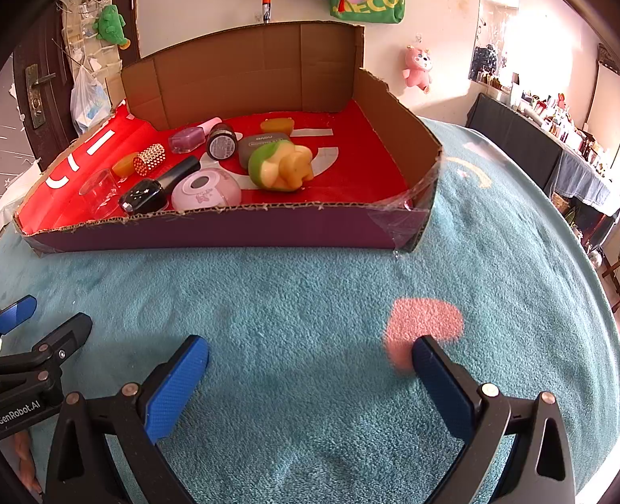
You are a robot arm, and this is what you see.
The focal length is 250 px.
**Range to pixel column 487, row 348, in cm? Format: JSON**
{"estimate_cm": 10.0}

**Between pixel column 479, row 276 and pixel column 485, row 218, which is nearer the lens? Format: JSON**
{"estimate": "pixel column 479, row 276"}

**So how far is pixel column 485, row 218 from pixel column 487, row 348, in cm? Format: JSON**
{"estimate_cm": 12.2}

